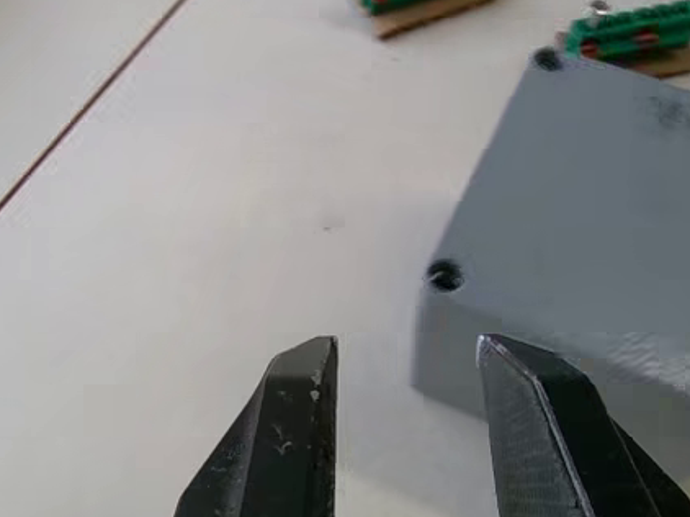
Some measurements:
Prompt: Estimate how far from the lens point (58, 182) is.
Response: 21.5 centimetres

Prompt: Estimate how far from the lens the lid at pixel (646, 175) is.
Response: 14.5 centimetres

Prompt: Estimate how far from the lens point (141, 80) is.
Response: 24.0 centimetres

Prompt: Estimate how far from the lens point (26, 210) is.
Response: 21.0 centimetres

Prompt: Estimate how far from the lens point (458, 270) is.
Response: 13.4 centimetres

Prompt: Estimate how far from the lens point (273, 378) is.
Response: 7.8 centimetres

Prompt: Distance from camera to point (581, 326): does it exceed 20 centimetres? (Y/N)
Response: N

